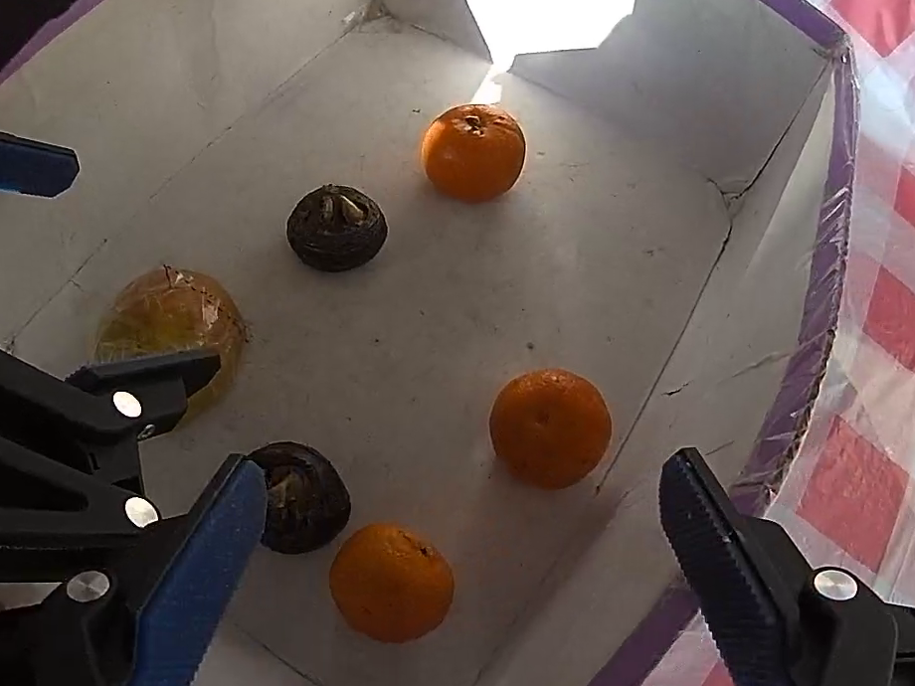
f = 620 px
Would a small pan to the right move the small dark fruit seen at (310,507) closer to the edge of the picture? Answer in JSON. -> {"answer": "yes"}
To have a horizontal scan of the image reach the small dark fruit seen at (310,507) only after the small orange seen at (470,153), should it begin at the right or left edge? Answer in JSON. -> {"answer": "right"}
